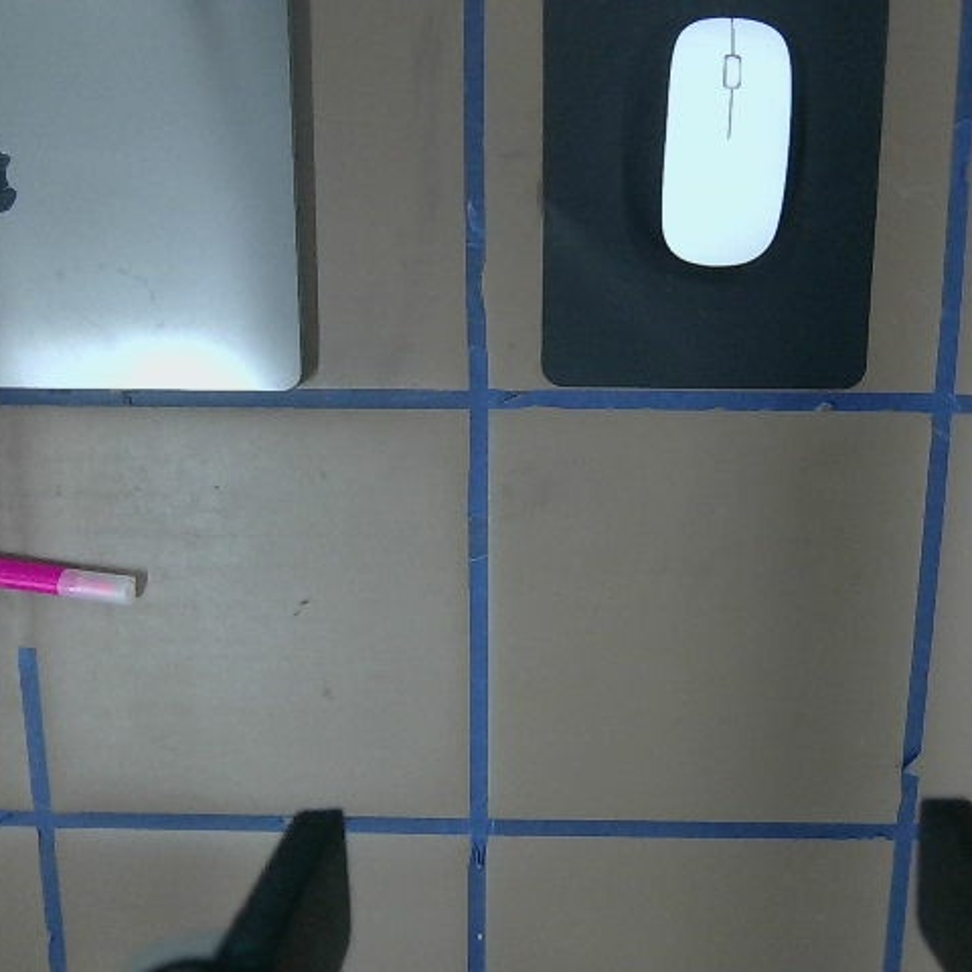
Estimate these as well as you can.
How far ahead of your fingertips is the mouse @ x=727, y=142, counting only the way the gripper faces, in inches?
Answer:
12.0
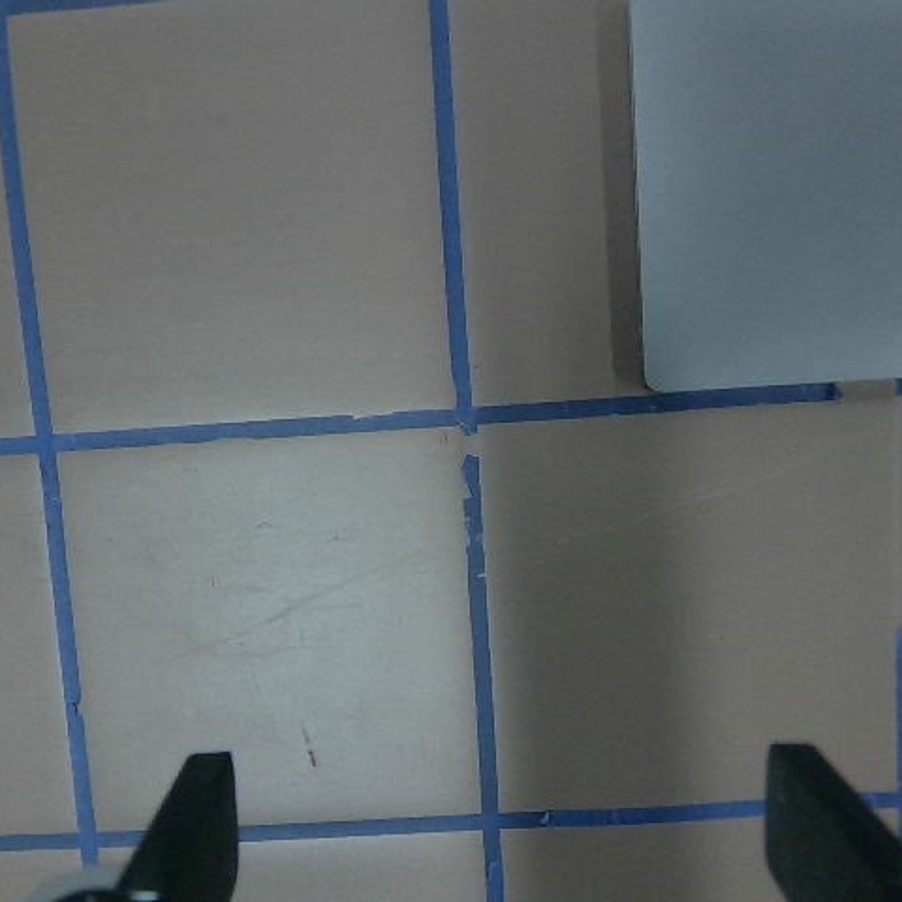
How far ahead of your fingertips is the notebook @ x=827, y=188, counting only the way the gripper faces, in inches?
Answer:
12.8
